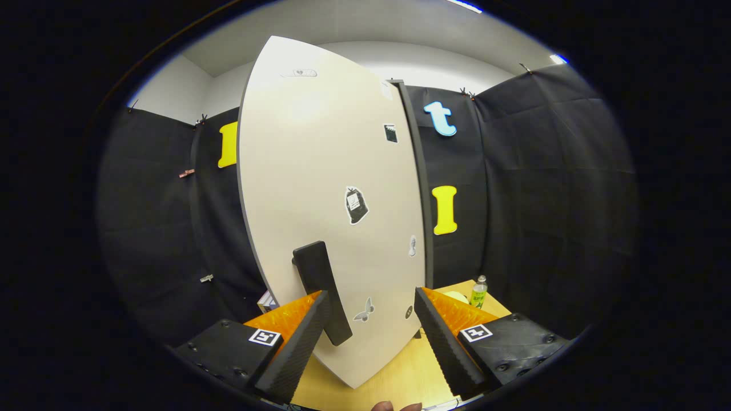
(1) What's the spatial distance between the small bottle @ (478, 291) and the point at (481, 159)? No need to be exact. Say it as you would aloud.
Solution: eighty-one centimetres
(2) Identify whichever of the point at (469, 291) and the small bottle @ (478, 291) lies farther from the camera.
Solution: the point at (469, 291)
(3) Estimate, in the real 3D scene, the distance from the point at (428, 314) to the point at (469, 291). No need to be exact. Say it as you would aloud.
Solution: eighty-six centimetres
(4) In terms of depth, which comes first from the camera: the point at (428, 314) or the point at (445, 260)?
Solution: the point at (428, 314)
